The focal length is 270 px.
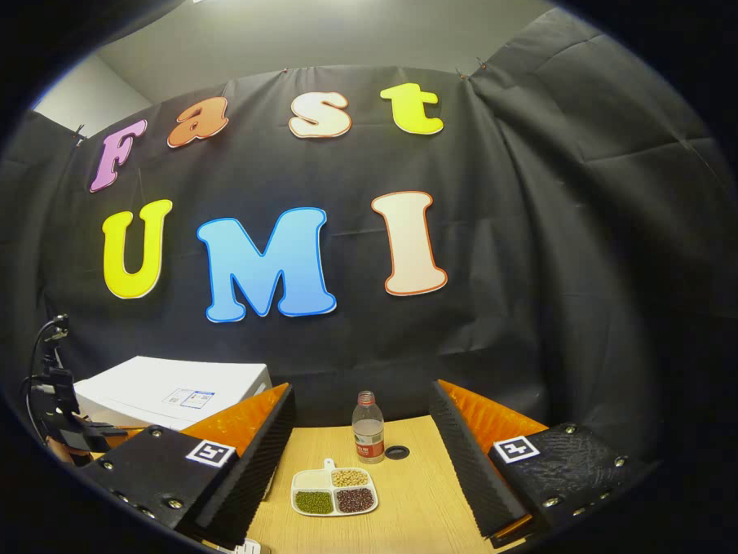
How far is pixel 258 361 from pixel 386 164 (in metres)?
0.689

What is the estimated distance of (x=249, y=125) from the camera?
593mm

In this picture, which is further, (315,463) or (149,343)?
(149,343)

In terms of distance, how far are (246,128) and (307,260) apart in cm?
50.1

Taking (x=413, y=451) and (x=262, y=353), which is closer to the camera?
(x=413, y=451)

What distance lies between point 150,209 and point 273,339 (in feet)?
1.840

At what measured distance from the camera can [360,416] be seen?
0.428 metres

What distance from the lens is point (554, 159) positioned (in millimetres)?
499

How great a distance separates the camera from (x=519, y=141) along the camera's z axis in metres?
0.592

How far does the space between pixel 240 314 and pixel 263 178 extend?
1.331 ft

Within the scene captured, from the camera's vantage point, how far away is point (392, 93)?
2.201ft

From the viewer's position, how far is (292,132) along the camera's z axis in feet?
2.029

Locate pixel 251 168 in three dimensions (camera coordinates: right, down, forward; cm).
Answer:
(-31.4, -33.4, 59.7)

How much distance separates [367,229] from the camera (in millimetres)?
649

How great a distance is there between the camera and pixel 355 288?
0.640 meters

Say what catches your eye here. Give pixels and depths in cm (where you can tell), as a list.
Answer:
- table (422, 517)
- dark cap (396, 452): 45.7 cm
- food tray (335, 494)
- clear bottle (368, 427)

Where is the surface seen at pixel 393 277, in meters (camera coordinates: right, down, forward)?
(0.061, 0.002, 0.650)

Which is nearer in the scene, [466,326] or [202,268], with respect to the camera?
[202,268]
